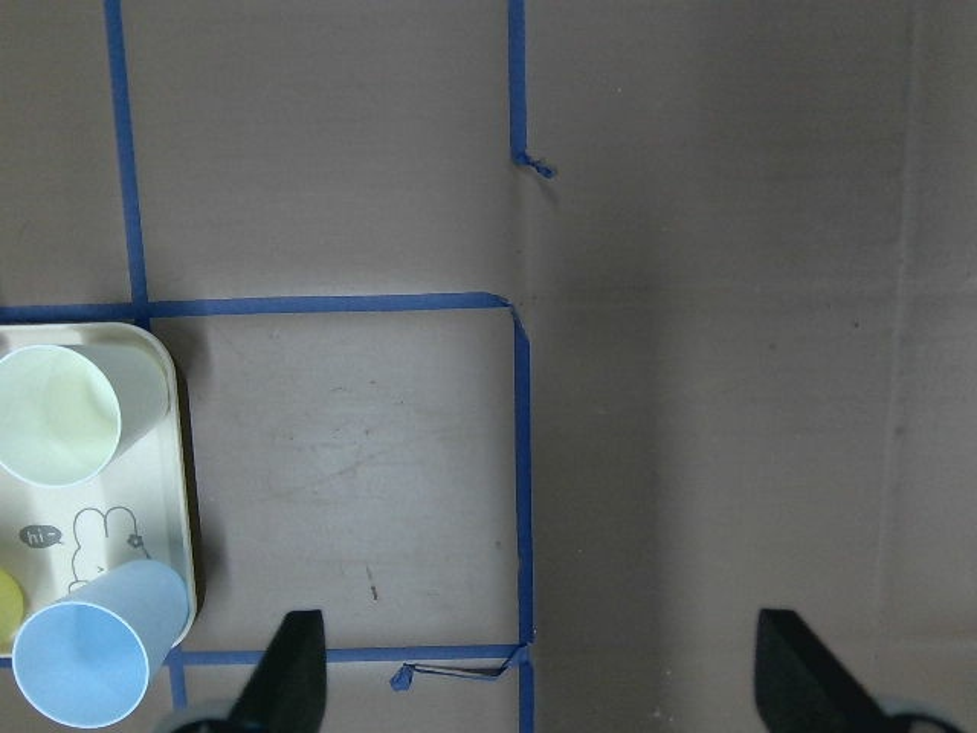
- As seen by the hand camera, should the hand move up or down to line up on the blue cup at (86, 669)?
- down
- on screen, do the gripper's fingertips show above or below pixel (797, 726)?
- above
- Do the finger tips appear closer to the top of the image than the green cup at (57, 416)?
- no
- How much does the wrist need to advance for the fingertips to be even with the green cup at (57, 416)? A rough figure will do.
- about 0.29 meters
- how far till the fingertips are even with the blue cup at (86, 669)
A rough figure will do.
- about 0.25 meters
